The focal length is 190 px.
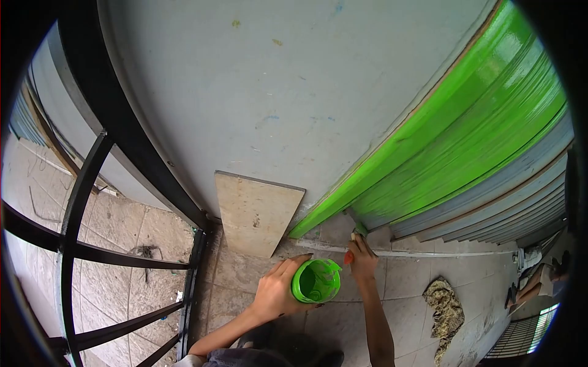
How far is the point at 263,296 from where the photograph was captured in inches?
10.99

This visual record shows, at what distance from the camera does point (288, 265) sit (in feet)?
0.990

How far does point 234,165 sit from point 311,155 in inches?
3.87

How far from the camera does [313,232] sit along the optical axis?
57.4cm

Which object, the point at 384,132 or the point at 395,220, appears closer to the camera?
the point at 384,132

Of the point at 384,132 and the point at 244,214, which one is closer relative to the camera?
the point at 384,132

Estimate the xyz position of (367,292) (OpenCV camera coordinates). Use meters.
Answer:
(0.189, 0.257, 0.396)

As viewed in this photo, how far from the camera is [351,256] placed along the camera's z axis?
420 millimetres

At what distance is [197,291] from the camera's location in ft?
1.432

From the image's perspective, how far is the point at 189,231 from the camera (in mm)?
508

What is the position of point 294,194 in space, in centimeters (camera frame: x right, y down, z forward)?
(0.3, 0.6, 26.6)

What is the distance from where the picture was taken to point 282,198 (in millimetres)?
275

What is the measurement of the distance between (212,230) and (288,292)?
1.116 ft

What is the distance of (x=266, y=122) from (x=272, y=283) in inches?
9.77

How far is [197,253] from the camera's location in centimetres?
43.4

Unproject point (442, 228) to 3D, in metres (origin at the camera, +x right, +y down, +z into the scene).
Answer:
(0.509, 0.129, 0.477)

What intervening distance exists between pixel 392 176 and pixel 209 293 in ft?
1.876

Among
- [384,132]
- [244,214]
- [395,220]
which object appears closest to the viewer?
[384,132]

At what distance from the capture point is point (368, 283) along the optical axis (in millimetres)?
404

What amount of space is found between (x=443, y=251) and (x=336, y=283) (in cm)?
72.9

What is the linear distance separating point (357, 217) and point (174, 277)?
58.7cm

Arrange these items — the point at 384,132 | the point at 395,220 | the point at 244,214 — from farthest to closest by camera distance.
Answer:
the point at 395,220
the point at 244,214
the point at 384,132
